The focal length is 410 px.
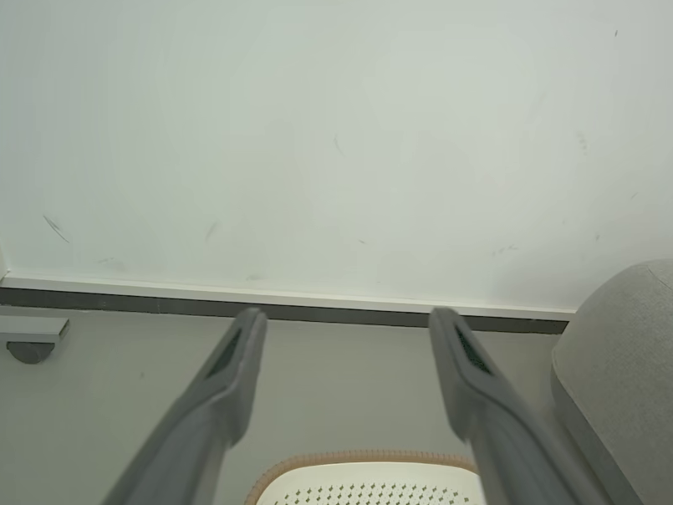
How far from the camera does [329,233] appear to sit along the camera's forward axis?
0.78 m

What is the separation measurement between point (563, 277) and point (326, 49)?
2.195ft

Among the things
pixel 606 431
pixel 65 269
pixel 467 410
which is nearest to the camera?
pixel 467 410

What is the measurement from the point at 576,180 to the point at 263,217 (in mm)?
582

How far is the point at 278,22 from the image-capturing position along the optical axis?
0.60m

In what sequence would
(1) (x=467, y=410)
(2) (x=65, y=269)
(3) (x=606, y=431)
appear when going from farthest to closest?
1. (2) (x=65, y=269)
2. (3) (x=606, y=431)
3. (1) (x=467, y=410)

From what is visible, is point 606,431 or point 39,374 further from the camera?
point 39,374

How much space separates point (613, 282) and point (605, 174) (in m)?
0.26

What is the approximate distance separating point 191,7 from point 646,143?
789 mm

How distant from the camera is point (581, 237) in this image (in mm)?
828

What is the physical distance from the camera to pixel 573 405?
622 millimetres

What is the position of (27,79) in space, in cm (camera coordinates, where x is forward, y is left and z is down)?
(60.5, 45.3, -25.3)

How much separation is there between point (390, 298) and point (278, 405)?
13.01 inches

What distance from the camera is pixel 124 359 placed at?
2.304ft

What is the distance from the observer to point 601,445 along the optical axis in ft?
1.85

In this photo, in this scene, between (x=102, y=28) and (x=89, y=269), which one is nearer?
(x=102, y=28)

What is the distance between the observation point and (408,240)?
0.80m

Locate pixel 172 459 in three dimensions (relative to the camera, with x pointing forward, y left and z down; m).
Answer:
(0.065, 0.027, 0.034)

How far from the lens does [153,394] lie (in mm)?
648

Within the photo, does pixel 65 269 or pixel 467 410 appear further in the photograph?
pixel 65 269

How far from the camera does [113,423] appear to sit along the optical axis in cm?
59.2

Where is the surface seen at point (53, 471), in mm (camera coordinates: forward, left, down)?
(515, 383, 295)

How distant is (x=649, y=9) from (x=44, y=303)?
115.2 centimetres
